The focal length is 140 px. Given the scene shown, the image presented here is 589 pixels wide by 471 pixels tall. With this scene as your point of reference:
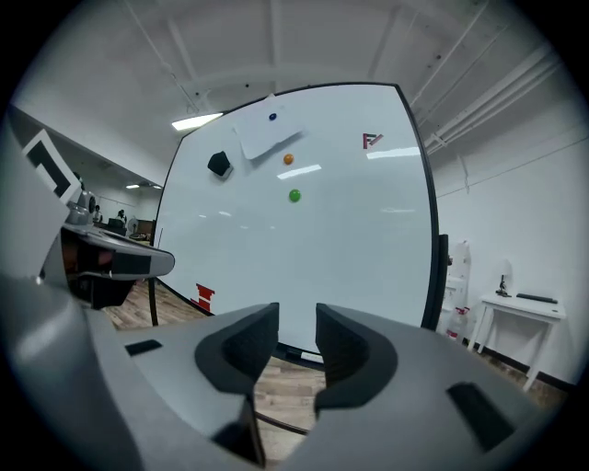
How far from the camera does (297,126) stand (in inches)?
14.66

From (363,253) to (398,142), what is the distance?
0.32m

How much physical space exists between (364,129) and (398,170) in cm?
16.0

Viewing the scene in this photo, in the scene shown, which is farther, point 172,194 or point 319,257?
point 172,194

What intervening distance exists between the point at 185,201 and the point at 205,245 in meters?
0.27

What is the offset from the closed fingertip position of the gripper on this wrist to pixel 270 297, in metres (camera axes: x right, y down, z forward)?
(-0.062, 0.107, 0.232)

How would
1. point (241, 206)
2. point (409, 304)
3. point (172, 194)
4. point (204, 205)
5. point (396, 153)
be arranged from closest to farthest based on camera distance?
point (409, 304) < point (396, 153) < point (241, 206) < point (204, 205) < point (172, 194)

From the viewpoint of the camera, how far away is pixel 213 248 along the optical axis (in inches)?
16.65

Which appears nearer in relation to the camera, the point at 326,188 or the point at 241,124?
the point at 326,188

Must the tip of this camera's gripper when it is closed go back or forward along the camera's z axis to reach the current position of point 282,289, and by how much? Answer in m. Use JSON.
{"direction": "forward", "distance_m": 0.226}

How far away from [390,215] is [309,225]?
0.19 m

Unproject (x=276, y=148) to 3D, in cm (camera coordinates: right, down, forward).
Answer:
(-6.4, -27.3, 39.4)

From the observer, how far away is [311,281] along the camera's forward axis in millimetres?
314

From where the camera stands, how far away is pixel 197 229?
462 millimetres

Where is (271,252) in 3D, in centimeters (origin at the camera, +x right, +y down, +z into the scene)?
(-6.7, 4.4, 35.4)

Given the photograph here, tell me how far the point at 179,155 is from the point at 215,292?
0.84m

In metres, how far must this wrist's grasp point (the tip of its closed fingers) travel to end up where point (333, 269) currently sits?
0.22

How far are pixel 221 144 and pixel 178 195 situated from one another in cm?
32.8

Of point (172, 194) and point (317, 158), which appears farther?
point (172, 194)

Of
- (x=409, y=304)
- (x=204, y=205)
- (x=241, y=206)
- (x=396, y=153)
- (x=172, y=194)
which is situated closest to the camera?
(x=409, y=304)

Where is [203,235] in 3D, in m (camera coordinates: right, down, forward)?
(-0.333, 0.002, 0.445)

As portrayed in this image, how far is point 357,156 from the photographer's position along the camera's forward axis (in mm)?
317

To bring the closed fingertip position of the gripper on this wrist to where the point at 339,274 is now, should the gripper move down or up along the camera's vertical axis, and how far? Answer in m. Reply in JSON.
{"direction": "down", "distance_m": 0.034}

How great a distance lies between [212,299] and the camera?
40.4 centimetres

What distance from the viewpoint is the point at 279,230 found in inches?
13.94

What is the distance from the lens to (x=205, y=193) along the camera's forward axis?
0.47m

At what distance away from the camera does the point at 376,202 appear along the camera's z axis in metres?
0.29
